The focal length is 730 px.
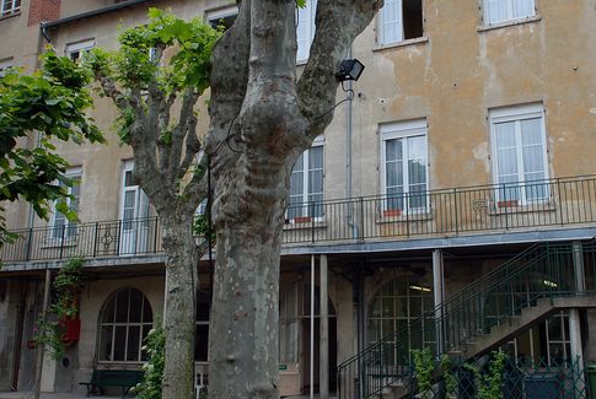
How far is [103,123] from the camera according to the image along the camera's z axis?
69.2ft

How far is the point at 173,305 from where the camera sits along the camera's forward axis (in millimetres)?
11717

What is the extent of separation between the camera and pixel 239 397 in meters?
5.30

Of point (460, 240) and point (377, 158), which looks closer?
point (460, 240)

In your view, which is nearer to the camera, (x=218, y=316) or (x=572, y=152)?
(x=218, y=316)

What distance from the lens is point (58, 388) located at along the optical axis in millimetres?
20644

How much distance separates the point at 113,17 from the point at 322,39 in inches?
674

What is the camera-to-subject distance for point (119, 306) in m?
20.8

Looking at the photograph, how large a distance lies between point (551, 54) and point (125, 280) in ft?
40.9

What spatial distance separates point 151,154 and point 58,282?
8.27 m

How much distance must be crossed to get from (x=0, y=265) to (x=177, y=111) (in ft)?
38.6

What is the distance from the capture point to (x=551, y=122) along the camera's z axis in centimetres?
1448

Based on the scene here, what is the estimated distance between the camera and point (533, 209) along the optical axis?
47.0 feet

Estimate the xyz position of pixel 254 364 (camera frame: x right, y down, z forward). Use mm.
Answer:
(-303, 1178, 5326)

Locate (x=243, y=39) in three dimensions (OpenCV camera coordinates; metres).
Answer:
(-0.48, -1.41, 6.36)

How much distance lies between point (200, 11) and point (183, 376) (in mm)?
11480

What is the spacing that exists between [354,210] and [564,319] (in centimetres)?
499

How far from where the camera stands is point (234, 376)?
5.33 m

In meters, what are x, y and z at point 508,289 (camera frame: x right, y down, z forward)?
(4.37, 1.87, 14.95)

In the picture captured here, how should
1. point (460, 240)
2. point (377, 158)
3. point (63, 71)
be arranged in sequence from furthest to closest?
point (377, 158) > point (460, 240) > point (63, 71)

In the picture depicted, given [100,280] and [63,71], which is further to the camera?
[100,280]

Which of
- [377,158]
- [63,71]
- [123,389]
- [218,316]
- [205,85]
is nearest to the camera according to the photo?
[218,316]

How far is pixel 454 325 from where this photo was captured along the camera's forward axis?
13661 millimetres
